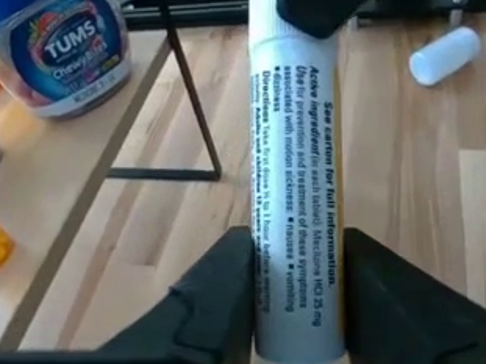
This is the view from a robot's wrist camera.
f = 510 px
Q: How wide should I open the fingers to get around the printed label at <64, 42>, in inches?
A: 2.3 inches
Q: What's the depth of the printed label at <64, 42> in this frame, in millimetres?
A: 263 millimetres
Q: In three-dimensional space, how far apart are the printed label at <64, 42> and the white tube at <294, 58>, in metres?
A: 0.198 metres
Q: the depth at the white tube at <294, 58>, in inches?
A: 4.1 inches
